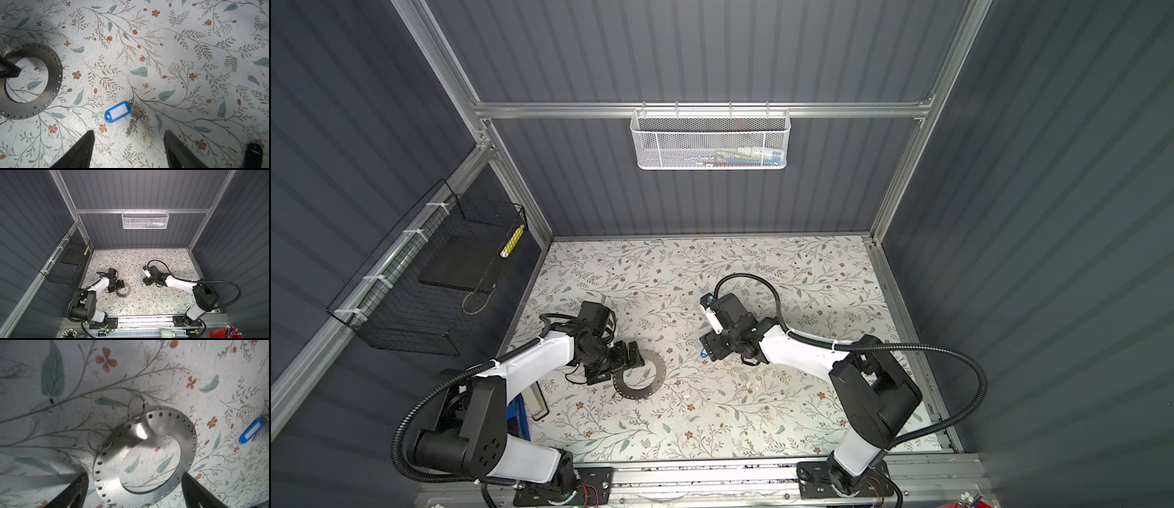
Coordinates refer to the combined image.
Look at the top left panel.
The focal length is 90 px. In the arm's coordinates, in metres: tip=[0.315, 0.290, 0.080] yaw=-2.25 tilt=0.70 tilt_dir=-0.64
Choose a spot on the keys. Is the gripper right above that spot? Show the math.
Keys: pixel (135, 113)
Where the gripper would land: (129, 123)
Gap right in the image ≈ 0.011 m
Gap up in the image ≈ 0.014 m
Image right, in the arm's axes = (cos(yaw), sin(yaw)) = (cos(-2.25), sin(-2.25)) = (-0.628, -0.778)
Image up, in the arm's axes = (-sin(yaw), cos(yaw)) = (0.778, -0.628)
Move = gap right × image right + gap up × image up = 0.011 × (-0.628, -0.778) + 0.014 × (0.778, -0.628) = (0.004, -0.017) m
New position = tip + move = (0.315, 0.290) + (0.004, -0.017) = (0.319, 0.273) m
Length of the move = √(0.004² + (-0.017)²) = 0.017 m
Lined up (within 0.02 m)? 0.017 < 0.02, so yes
